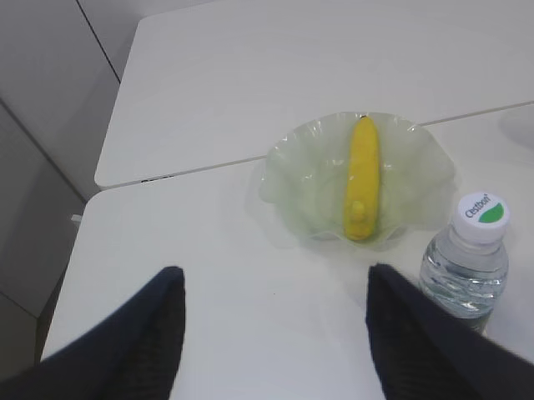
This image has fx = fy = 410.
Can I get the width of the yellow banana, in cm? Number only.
3.5
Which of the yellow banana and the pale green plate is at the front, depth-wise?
yellow banana
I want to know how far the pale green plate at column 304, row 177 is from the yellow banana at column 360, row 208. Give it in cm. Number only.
15.8
